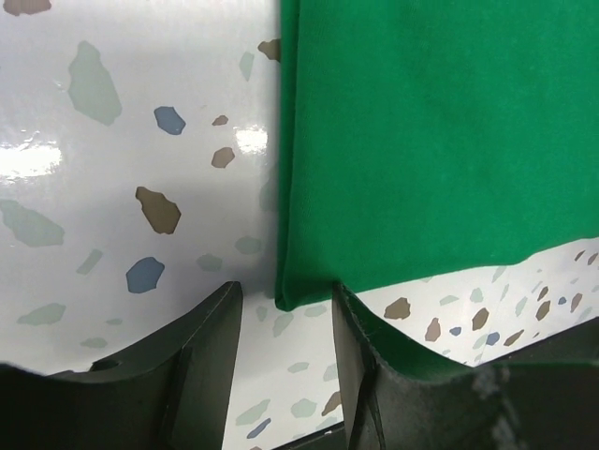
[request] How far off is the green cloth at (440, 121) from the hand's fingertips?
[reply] The fingertips are 3.7 in from the green cloth at (440, 121).
